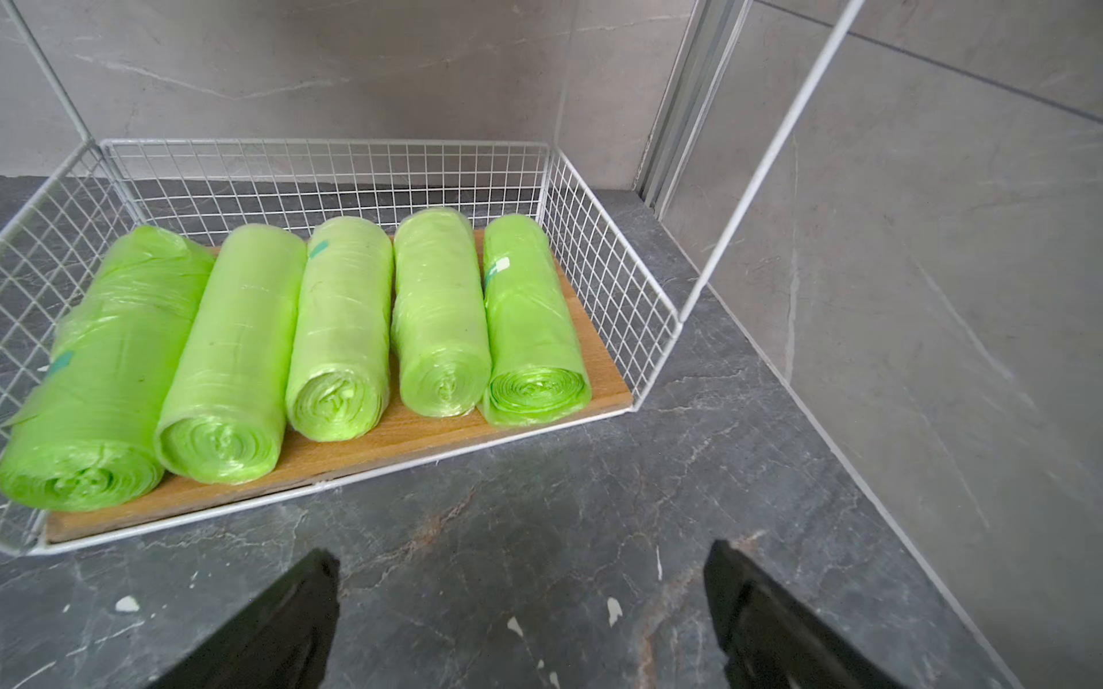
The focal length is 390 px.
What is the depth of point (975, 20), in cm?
23.3
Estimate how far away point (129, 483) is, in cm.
15.9
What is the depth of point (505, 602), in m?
0.179
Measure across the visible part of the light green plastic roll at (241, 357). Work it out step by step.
Actual span ≈ 13.9 cm
Edges: (206, 482), (278, 228)
Apparent span = √((278 - 206)² + (482 - 228)²) = 264 px
